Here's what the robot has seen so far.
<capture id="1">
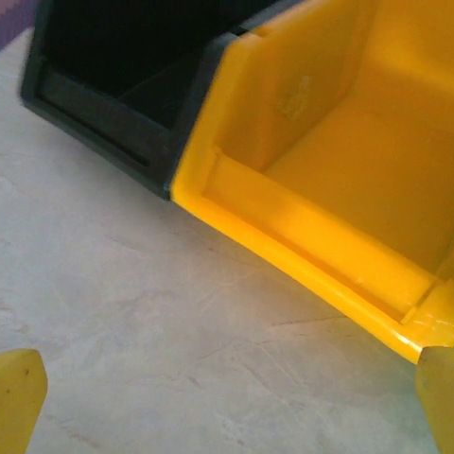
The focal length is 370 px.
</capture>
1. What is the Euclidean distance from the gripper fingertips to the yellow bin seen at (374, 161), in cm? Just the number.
16.9
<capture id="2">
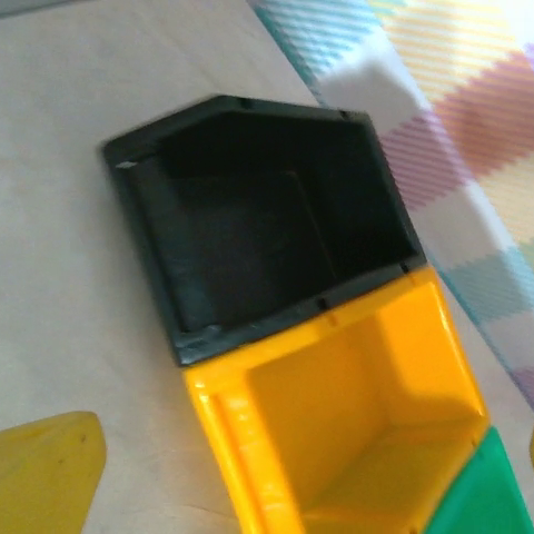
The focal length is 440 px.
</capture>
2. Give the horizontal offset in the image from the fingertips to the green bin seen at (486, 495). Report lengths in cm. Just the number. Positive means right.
10.9
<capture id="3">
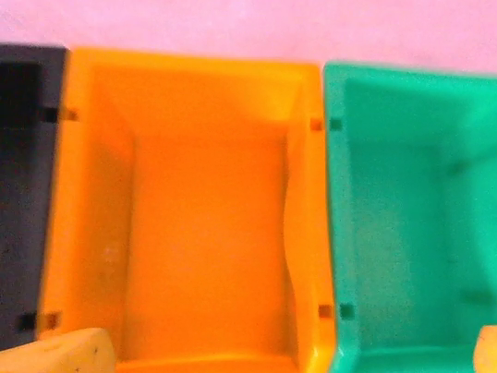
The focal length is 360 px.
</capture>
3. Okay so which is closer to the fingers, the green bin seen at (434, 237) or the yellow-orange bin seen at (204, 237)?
yellow-orange bin
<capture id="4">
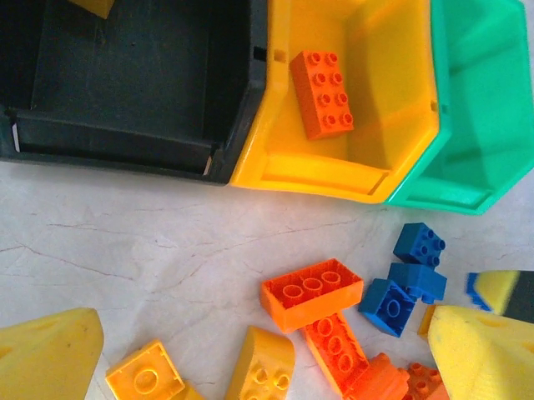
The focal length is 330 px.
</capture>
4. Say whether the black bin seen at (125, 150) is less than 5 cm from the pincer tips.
No.
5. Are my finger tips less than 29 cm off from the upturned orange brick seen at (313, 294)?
Yes.
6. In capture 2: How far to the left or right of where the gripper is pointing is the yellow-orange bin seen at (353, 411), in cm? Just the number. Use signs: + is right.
2.9
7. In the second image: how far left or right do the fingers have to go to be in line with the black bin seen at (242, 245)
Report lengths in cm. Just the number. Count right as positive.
-4.9
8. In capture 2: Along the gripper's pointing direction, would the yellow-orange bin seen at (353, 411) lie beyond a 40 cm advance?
No.
